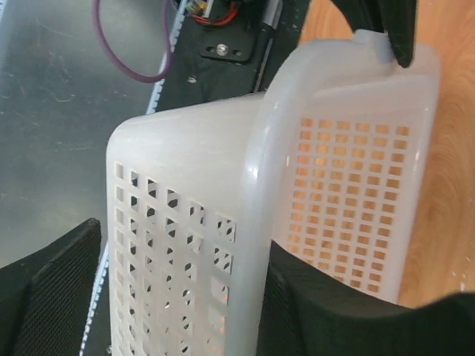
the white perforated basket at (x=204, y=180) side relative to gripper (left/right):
right
